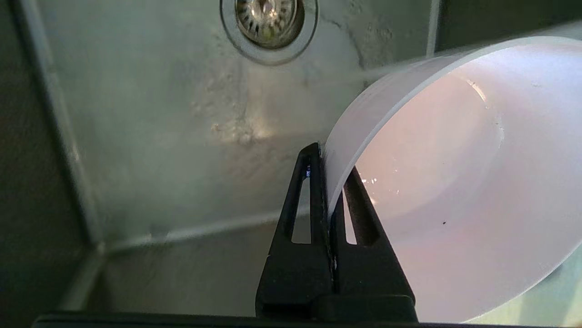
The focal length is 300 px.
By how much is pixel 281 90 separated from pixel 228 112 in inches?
2.82

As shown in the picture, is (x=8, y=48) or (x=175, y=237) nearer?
(x=8, y=48)

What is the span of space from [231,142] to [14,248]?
0.225m

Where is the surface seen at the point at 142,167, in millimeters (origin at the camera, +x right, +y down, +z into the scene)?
(-178, -1, 349)

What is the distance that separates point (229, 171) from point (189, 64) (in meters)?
0.138

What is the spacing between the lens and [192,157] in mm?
365

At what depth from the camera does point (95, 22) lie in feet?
0.955

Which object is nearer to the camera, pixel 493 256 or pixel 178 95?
pixel 493 256

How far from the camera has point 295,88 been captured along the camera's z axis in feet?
1.251

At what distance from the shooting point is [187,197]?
0.377 m

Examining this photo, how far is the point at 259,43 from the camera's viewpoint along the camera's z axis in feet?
1.139

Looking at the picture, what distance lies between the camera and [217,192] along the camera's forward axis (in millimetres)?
388

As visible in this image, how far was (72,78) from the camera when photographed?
11.78 inches

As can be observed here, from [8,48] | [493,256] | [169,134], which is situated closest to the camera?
[493,256]

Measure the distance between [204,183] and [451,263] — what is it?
0.294m

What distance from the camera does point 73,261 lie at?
308mm

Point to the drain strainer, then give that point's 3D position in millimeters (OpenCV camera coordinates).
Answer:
(268,21), at (-28, -170, 343)

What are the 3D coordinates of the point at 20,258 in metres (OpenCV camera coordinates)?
(-0.212, 0.070, 0.226)
